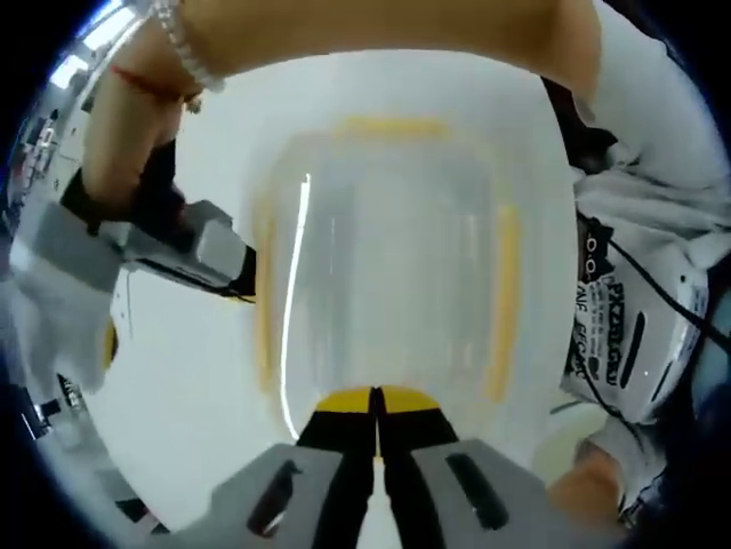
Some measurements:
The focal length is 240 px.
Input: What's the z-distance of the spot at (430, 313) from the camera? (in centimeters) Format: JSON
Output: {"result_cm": 20.1}
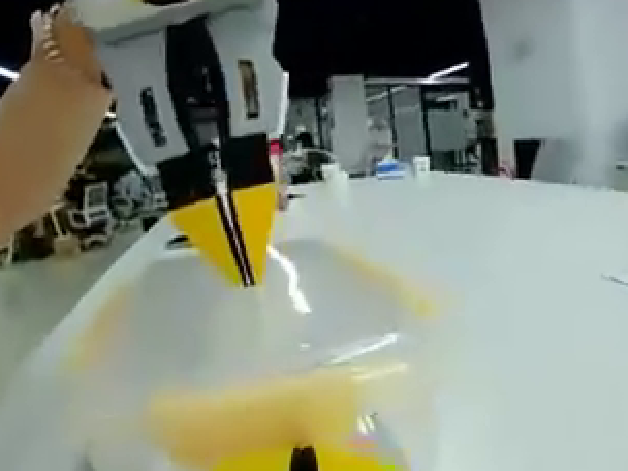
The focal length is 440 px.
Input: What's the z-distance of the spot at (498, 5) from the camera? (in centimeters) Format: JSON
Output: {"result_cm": 308.6}
